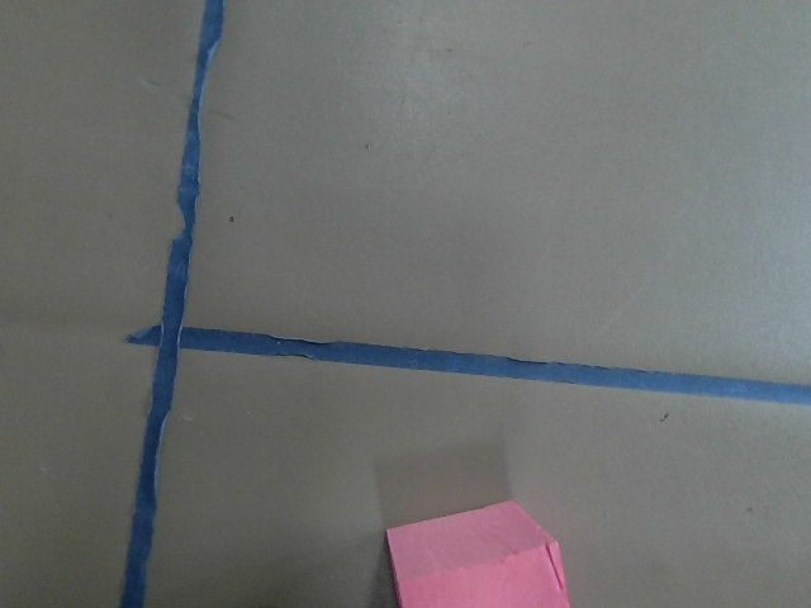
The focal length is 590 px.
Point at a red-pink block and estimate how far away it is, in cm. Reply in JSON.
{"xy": [485, 557], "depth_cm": 22.2}
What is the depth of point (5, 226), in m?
0.265
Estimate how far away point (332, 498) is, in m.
0.272
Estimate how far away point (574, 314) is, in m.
0.292
